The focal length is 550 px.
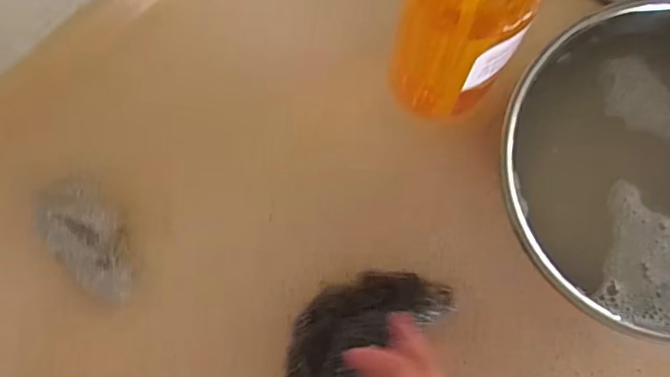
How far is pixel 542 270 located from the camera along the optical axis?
37.4 centimetres

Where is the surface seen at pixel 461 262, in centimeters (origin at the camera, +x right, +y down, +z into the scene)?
(10.7, 6.3, 45.5)

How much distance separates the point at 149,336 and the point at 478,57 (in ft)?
1.11

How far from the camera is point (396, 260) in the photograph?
0.46 meters

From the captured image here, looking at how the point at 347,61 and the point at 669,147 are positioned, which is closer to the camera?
the point at 669,147

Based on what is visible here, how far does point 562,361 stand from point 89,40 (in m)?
0.48

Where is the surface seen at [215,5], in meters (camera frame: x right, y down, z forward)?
(-0.109, -0.167, 0.517)

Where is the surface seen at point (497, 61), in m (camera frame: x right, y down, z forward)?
(0.115, -0.089, 0.385)

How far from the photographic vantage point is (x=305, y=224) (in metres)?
0.47

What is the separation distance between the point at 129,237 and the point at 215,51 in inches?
7.42

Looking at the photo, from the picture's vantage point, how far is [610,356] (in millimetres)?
434

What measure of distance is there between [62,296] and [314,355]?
0.21 metres

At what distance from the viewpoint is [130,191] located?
1.587 feet

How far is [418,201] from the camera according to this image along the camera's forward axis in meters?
0.47

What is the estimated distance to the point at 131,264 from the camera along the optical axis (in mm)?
461

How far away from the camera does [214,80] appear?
0.52 meters

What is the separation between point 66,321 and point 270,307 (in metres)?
0.17

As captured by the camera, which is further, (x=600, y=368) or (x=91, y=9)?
(x=91, y=9)

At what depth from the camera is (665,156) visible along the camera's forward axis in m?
0.41

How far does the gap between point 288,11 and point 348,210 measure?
0.656 feet

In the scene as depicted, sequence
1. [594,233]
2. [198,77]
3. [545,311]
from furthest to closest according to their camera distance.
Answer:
[198,77]
[545,311]
[594,233]

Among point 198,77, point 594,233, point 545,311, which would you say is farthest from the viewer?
point 198,77

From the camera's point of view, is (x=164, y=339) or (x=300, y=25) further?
(x=300, y=25)
